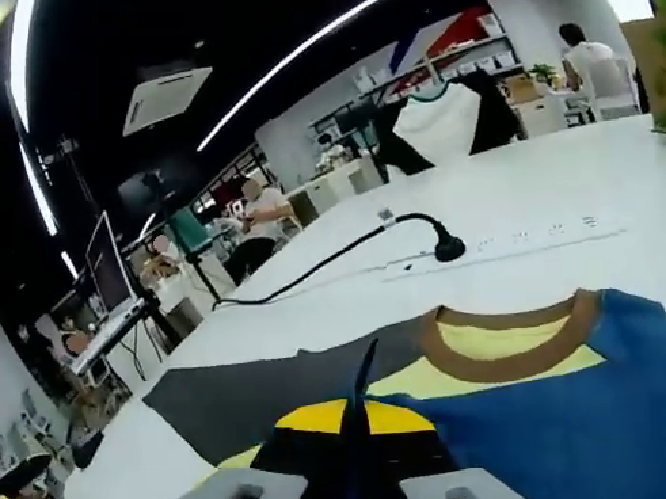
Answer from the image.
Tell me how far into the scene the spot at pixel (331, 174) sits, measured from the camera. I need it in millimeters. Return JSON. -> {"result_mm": 3496}
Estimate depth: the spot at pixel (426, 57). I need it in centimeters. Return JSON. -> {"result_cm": 381.2}
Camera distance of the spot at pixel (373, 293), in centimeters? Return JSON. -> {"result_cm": 32.5}
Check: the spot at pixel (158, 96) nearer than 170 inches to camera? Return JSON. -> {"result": true}
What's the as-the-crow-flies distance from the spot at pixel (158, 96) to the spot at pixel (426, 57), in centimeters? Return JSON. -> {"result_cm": 400.5}
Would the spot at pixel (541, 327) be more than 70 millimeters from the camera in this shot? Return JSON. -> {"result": true}
